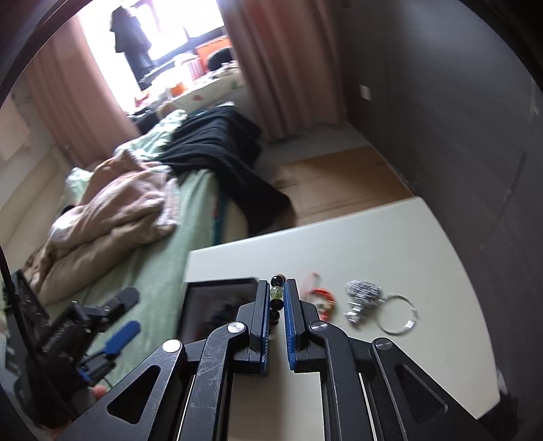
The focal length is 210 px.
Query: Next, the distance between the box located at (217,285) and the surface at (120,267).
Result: Approx. 35.8 centimeters.
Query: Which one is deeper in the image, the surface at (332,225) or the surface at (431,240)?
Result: The surface at (332,225).
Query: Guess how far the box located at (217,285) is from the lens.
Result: Approx. 25.8 centimeters.
